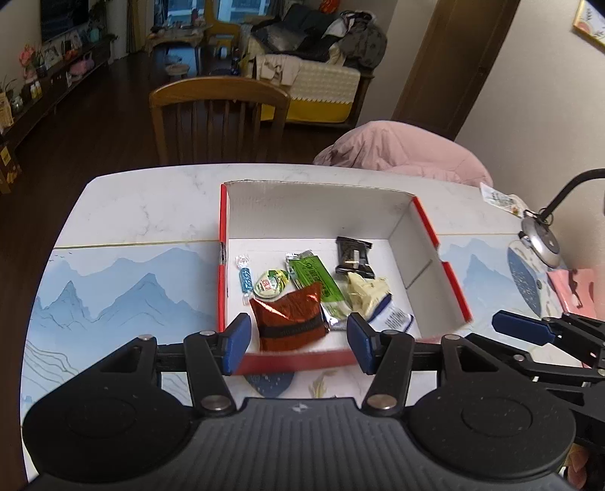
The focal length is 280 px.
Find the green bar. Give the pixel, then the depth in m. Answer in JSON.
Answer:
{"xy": [316, 278], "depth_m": 0.376}

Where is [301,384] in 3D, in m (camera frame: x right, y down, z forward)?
(0.003, 0.158, 0.311)

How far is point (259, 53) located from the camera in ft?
6.405

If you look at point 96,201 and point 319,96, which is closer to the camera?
point 96,201

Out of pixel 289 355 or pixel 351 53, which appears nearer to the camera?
pixel 289 355

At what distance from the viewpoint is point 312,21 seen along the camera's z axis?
2.102 meters

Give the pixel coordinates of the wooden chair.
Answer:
(219, 117)

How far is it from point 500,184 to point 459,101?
1.716 metres

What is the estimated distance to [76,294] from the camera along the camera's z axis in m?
0.307

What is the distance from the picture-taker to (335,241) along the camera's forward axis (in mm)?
449

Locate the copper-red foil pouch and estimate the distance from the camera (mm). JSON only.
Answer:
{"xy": [289, 317], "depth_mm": 302}

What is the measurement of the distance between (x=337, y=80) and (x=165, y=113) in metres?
1.322

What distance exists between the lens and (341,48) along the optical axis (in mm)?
1570

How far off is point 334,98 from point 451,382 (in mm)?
2027

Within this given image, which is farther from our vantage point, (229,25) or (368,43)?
(229,25)

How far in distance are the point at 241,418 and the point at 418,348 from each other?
72 millimetres

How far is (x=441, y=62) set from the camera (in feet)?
5.533

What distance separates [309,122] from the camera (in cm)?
187.3

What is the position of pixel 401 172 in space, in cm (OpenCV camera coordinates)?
(28.5, -22.5, 73.7)

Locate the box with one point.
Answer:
(294, 361)

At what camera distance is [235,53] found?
10.027 feet
